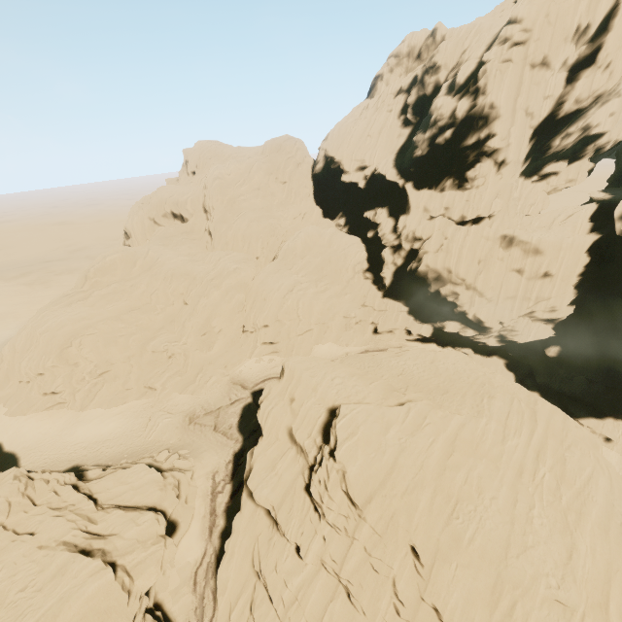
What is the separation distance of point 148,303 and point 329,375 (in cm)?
3029

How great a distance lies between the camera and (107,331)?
38125 millimetres

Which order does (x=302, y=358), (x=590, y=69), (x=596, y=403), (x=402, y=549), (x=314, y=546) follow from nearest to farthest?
(x=402, y=549) → (x=314, y=546) → (x=302, y=358) → (x=590, y=69) → (x=596, y=403)

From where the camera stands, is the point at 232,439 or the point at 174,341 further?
the point at 174,341

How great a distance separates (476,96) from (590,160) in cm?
2434

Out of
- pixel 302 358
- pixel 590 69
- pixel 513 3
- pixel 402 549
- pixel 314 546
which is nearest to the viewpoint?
pixel 402 549

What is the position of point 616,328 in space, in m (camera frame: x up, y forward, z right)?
(-1.92, 33.16, 32.59)

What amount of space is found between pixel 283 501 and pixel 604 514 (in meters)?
20.4

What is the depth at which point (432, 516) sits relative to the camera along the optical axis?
1736 cm

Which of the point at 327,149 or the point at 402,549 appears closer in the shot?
the point at 402,549

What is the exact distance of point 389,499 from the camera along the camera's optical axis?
1745cm

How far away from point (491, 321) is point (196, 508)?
37.7 meters

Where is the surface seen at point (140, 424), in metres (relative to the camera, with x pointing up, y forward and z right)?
(-13.28, 36.47, -20.00)

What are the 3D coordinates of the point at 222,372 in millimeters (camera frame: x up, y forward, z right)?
(-8285, 41750, -11938)

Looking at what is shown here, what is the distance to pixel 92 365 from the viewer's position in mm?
37375

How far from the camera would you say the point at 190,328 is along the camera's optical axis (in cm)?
4119

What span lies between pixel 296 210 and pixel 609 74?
41.8m

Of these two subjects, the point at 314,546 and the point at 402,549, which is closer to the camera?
the point at 402,549

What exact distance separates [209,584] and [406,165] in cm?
4956

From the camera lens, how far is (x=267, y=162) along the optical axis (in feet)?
190

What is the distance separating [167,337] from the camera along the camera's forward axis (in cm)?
4078

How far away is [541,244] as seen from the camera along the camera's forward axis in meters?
35.0

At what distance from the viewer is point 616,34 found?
94.1ft
